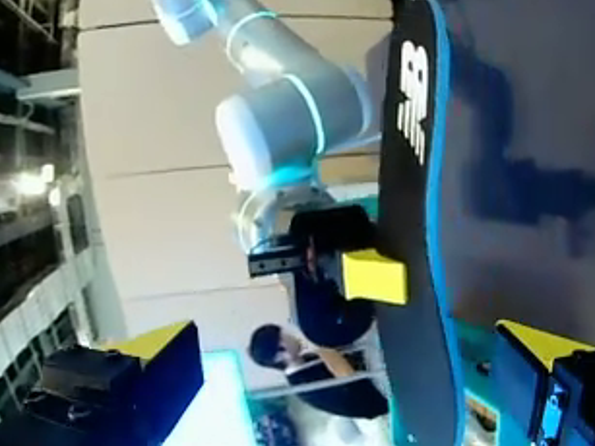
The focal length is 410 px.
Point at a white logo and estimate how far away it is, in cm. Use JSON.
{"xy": [415, 66], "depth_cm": 18.3}
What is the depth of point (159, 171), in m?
2.050
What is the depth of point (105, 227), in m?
2.033
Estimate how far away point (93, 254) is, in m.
6.459
